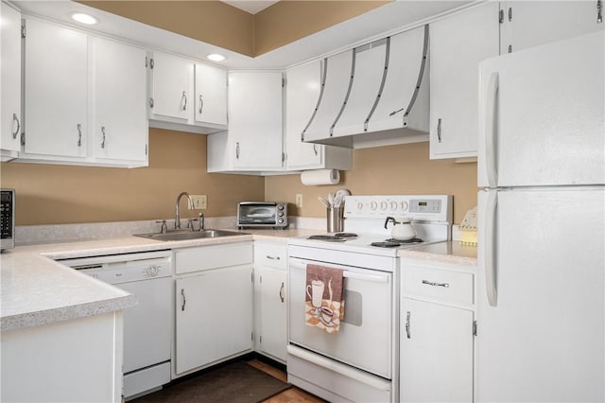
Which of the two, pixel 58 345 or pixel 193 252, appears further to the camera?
pixel 193 252

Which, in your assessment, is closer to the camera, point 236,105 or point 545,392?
point 545,392

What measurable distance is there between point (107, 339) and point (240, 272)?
5.59ft

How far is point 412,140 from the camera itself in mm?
2633

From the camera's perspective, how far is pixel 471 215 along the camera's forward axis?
225cm

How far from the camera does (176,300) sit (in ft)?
8.04

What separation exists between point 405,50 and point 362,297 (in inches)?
59.6

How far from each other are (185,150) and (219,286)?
1.21 meters

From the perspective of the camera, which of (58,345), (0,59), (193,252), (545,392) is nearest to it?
(58,345)

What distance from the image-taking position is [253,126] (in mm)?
3090

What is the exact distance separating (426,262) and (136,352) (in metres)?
1.74

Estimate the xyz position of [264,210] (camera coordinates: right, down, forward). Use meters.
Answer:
(-0.33, 0.08, 3.33)

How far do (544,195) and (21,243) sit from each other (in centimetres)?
278

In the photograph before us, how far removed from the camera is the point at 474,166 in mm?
2354

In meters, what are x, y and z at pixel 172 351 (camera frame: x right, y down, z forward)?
(-0.82, 0.95, 2.44)

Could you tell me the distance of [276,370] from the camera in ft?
9.00

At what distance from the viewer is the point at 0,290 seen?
115cm

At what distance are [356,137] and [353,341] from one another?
4.51 ft

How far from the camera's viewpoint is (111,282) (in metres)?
2.16

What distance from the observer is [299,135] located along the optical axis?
9.74ft

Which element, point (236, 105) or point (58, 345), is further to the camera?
point (236, 105)

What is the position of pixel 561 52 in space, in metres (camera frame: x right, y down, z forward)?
(0.87, -0.50, 1.29)

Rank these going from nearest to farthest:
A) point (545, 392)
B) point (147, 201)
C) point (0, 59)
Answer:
point (545, 392) < point (0, 59) < point (147, 201)
